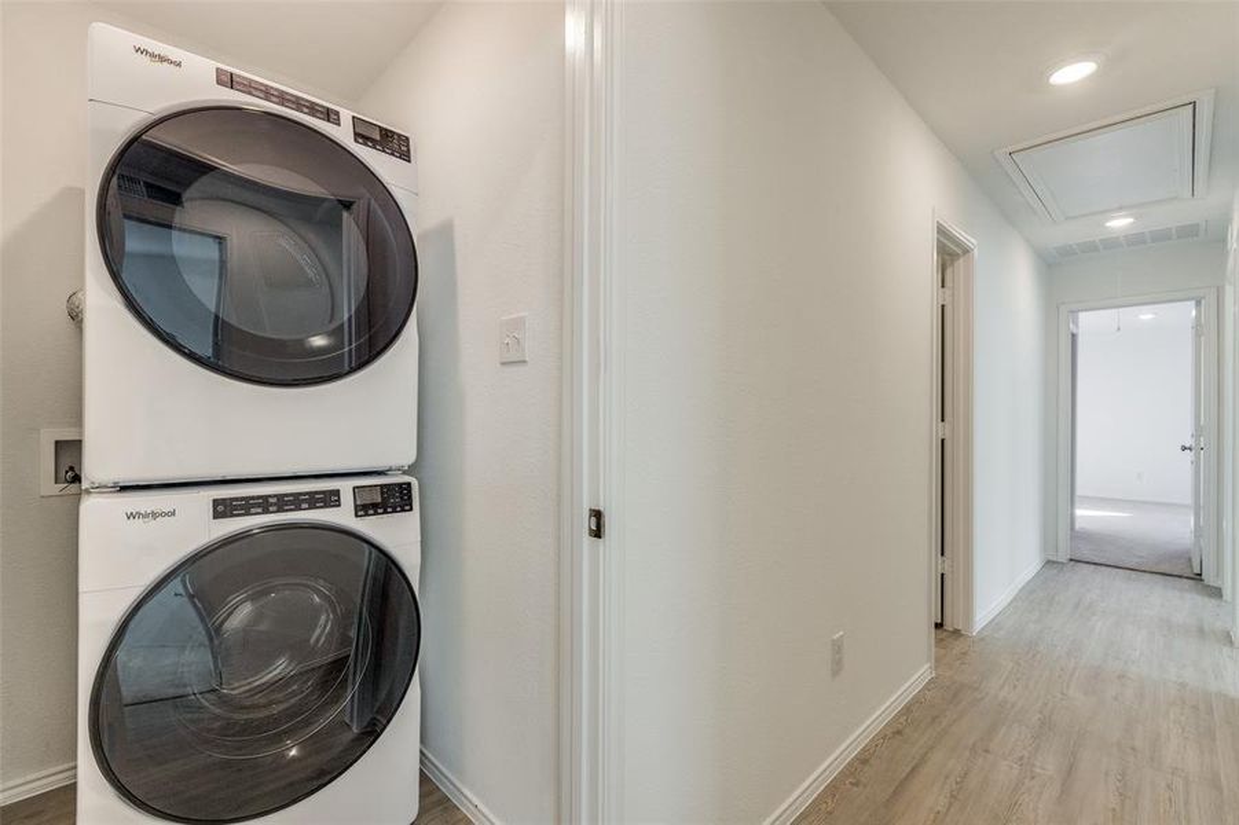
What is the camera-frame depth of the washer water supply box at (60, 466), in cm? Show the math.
Edge pixels: (60, 428), (60, 495)
Physical size across the line of sight ≈ 19.3 cm
Apparent size = 495 − 428 = 67 px
Focal length ≈ 550 px
Depth = focal length × physical size / apparent size = 550 × 19.3 / 67 = 158.4 cm
